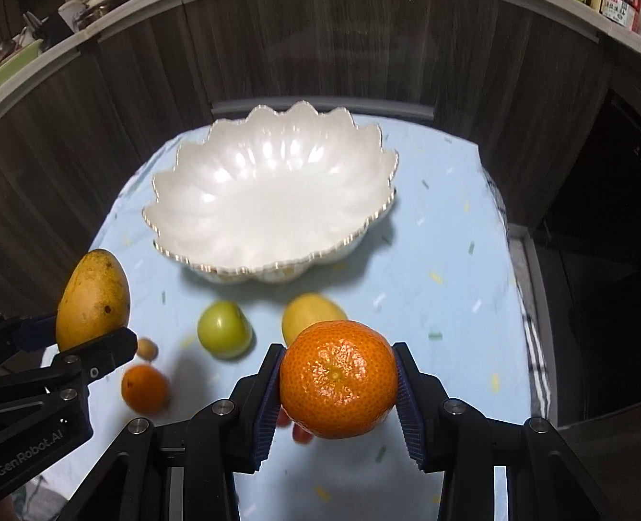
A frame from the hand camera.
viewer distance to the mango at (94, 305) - 11.7 centimetres
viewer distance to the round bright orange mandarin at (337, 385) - 8.8 centimetres
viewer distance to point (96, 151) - 69.4 centimetres
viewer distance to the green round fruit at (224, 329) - 22.7 centimetres
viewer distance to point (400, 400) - 9.0 centimetres
